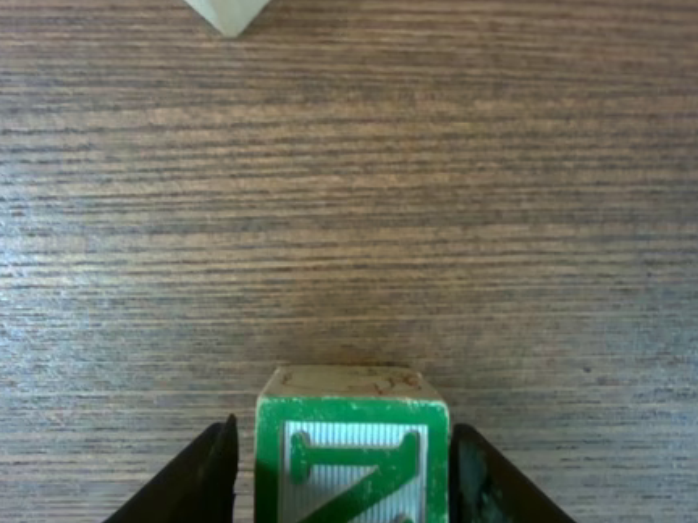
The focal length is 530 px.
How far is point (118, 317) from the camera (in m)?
0.110
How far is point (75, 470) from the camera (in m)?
0.109
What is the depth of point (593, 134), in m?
0.113
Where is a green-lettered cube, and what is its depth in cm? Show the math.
Pixel: (353, 420)
Edge pixels: (257, 456), (446, 456)
Size in pixels = 446 - 257 = 189 px
Real size ≈ 2.8 cm
Depth = focal length * real size / size in pixels = 530 * 2.8 / 189 = 7.9 cm
